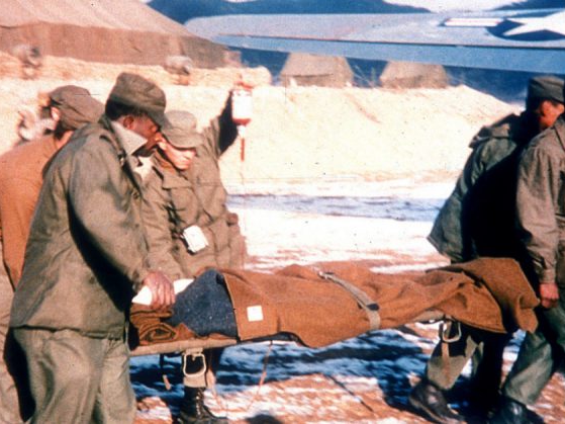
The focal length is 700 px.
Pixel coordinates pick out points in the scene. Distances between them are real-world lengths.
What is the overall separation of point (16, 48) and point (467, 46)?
1959 cm

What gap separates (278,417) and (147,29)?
3059 cm

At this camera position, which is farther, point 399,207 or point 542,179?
point 399,207

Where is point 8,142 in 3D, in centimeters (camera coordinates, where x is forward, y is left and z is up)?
(1762, 693, 176)

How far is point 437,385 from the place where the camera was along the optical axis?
471 cm

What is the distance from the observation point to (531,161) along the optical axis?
404cm

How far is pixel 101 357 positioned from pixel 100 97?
1830cm

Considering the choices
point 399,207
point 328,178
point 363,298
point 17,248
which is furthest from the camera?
point 328,178

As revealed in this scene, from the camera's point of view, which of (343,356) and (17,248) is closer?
(17,248)

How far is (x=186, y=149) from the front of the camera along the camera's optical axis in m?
4.51

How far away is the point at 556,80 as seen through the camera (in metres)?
4.54

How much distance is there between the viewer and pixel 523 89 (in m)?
48.7

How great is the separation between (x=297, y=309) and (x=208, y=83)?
2200 cm

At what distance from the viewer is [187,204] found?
4.59 meters

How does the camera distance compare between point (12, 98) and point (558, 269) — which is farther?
point (12, 98)

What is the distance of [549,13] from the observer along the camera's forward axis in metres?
10.1

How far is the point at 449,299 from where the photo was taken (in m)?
4.32

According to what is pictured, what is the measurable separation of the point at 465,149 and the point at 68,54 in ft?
57.5

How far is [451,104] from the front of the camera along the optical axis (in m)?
31.5

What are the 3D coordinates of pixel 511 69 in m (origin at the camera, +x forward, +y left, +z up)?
(8.65, -2.86, 1.77)

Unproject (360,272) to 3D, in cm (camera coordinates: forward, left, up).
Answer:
(473, -53, -41)

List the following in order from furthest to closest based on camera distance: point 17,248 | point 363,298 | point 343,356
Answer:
1. point 343,356
2. point 363,298
3. point 17,248

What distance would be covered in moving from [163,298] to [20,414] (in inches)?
51.6
